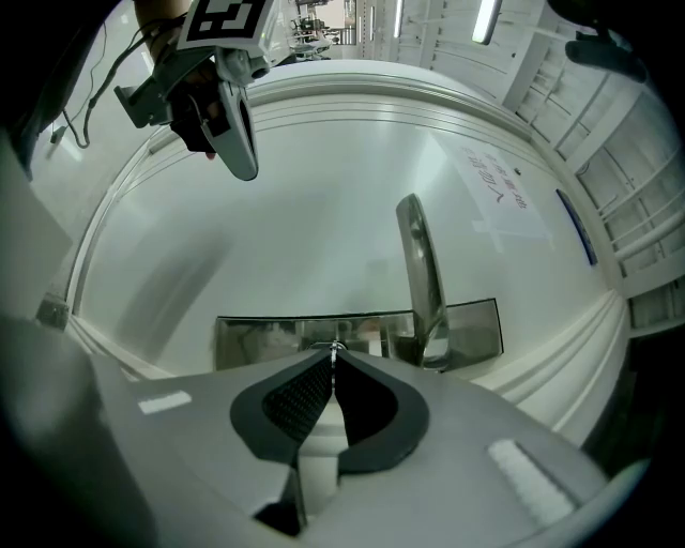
I'd like to know the distance between the lock plate @ (257, 340) and the lever handle @ (423, 272). Around 165 mm.
how much further back is the lock plate @ (257, 340) compared to the lever handle @ (423, 272) Around 44 mm.
If you stretched a string from the door @ (320, 193) straight to point (398, 163), how long would it be? Around 149 mm.
Need depth of the door @ (320, 193) from the camera. Around 216 mm.
does point (364, 297) sit further than 100 mm away from the lens Yes.
please estimate depth for point (422, 153) Around 253 mm.
At what distance from the camera does point (458, 345) appear? Around 139 mm.
